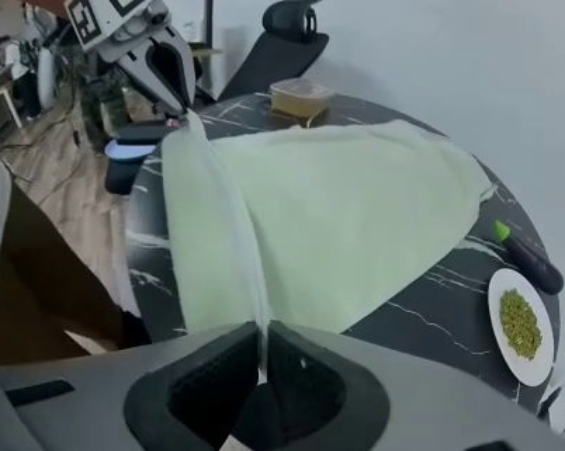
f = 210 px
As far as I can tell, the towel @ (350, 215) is twenty-five centimetres from the camera.
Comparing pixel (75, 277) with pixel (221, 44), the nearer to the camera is pixel (75, 277).
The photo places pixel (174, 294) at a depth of sixteen centimetres.
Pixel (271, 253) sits twenty centimetres from the camera.
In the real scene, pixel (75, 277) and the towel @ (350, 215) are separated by forty-eight centimetres, point to point.
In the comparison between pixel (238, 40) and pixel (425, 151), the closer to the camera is pixel (425, 151).
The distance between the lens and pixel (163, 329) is fourteen centimetres.
